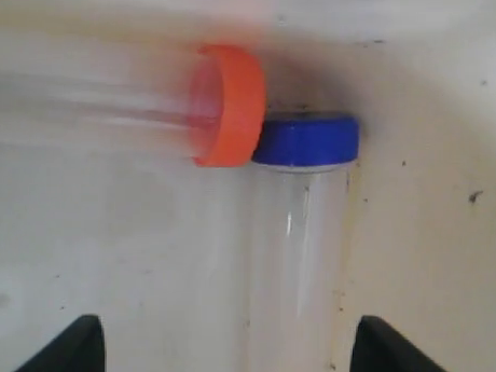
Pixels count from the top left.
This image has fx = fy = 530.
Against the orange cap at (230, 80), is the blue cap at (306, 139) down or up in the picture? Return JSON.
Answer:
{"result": "down"}
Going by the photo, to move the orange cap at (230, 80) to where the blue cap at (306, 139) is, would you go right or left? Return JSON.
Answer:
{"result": "right"}
